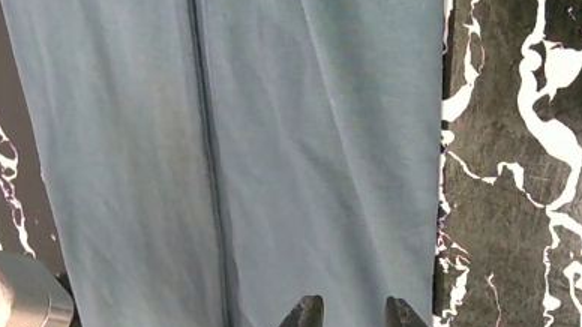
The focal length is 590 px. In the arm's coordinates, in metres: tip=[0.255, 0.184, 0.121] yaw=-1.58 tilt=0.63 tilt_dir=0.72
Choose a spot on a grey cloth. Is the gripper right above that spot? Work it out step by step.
Grey cloth: at (227, 27)
Where the gripper would land: (472, 180)
Gap right in the image ~ -0.114 m
Gap up in the image ~ 0.057 m
Image right, in the arm's axes = (cos(yaw), sin(yaw)) = (cos(-1.58), sin(-1.58)) = (-0.009, -1.000)
Image up, in the arm's axes = (-sin(yaw), cos(yaw)) = (1.000, -0.009)
Move = gap right * image right + gap up * image up = -0.114 * (-0.009, -1.000) + 0.057 * (1.000, -0.009) = (0.058, 0.113) m
Target = tip + move = (0.255, 0.184) + (0.058, 0.113) = (0.313, 0.297) m
Distance to move = sqrt(0.058**2 + 0.113**2) = 0.127 m
Lined up (within 0.02 m)? 0.127 >= 0.02, so no
